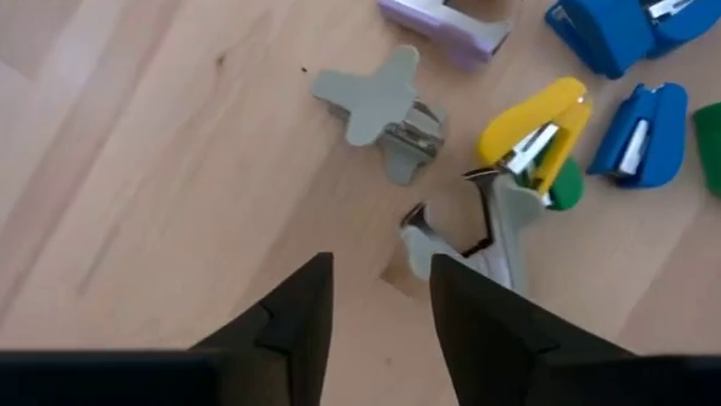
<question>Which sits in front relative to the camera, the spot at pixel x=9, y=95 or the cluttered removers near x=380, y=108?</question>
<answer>the cluttered removers near x=380, y=108</answer>
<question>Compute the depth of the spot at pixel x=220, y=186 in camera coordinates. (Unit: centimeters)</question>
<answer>18.0 cm</answer>
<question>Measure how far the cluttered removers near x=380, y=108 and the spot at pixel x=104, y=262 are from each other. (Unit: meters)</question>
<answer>0.150 m</answer>
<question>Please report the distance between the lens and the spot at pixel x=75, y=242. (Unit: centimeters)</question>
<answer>18.4 cm</answer>
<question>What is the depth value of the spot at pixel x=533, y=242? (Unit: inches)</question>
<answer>6.7 in</answer>
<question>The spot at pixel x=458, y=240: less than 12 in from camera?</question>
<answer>yes</answer>
